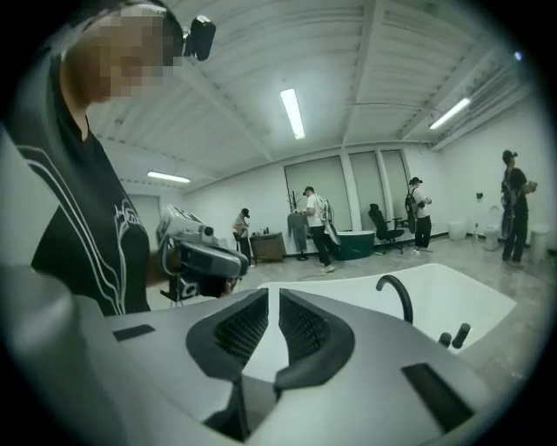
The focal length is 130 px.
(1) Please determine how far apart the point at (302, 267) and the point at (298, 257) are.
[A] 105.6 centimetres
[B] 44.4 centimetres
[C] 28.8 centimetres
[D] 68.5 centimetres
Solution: [D]
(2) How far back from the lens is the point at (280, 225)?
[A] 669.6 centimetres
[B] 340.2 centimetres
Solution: [B]
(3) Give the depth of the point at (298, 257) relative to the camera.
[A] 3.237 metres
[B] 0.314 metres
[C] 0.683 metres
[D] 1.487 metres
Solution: [A]
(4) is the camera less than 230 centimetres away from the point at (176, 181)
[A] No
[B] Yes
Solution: [A]
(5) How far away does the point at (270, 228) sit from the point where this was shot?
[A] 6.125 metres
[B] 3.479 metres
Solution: [B]
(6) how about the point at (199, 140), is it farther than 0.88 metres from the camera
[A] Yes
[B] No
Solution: [A]
